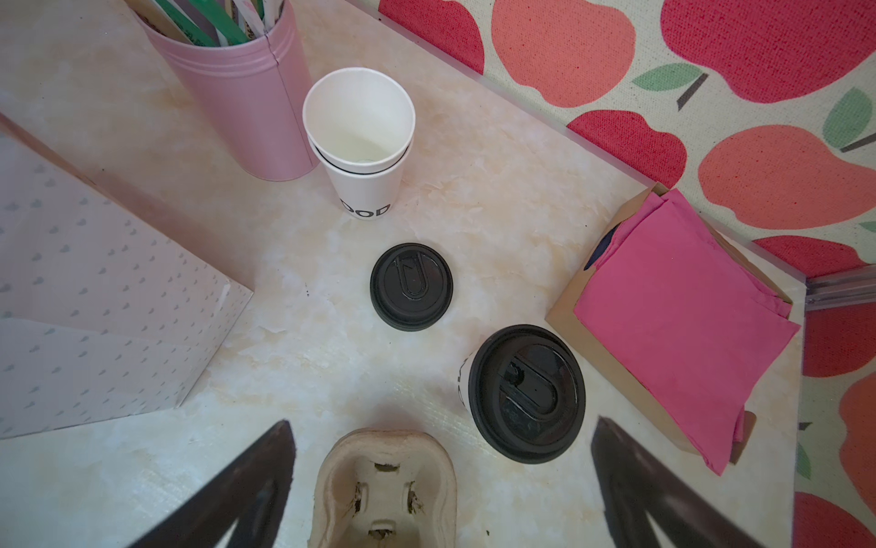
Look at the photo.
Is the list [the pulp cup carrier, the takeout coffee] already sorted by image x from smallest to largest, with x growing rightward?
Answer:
Yes.
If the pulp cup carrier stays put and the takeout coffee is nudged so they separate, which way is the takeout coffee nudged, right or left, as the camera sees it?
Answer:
Right.
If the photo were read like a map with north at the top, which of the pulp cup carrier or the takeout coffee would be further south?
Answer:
The pulp cup carrier.
